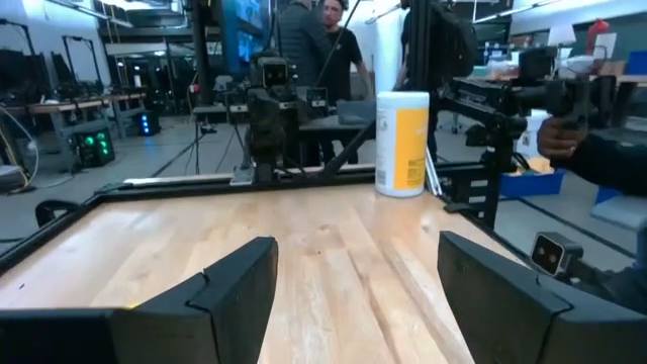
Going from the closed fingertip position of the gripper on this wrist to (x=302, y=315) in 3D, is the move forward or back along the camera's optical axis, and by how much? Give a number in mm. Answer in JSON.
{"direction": "forward", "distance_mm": 250}

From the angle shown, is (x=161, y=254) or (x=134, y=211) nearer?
(x=161, y=254)

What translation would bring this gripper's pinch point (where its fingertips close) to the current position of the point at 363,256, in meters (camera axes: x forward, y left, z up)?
(0.364, -0.044, -0.084)

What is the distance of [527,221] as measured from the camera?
7.562ft

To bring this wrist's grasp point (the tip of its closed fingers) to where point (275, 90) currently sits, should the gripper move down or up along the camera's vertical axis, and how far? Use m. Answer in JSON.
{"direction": "up", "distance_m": 0.190}

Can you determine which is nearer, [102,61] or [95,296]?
[95,296]

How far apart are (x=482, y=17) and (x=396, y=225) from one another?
5.27 meters

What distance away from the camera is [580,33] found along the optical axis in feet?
11.42

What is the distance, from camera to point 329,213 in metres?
0.62

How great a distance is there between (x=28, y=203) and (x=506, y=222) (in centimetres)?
413.4

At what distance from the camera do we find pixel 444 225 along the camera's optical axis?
1.831 feet

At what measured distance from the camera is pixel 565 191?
111.24 inches

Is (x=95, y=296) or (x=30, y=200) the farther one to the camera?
(x=30, y=200)

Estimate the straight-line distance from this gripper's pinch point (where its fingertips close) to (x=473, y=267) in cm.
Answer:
3.8

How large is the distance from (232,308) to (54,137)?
16.997ft

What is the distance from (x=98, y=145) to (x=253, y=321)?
4996 mm

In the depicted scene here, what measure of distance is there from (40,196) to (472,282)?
4213 mm

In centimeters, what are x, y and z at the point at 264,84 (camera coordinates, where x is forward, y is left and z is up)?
(59.0, 11.1, 18.2)

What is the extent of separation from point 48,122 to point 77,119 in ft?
1.33

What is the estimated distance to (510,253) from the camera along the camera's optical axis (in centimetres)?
46.5

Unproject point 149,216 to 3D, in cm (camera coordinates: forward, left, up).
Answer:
(62.9, 34.2, -6.1)

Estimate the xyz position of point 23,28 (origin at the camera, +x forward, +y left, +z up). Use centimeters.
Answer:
(413.1, 383.9, 198.6)

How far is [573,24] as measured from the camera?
3.61 m

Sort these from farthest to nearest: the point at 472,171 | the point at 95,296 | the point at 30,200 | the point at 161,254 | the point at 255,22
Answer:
the point at 30,200 > the point at 255,22 > the point at 472,171 > the point at 161,254 > the point at 95,296

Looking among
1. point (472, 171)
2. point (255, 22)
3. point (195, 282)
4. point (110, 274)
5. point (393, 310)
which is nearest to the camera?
point (195, 282)

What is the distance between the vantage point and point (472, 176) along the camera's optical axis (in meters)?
0.81

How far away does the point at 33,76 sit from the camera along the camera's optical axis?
3854 millimetres
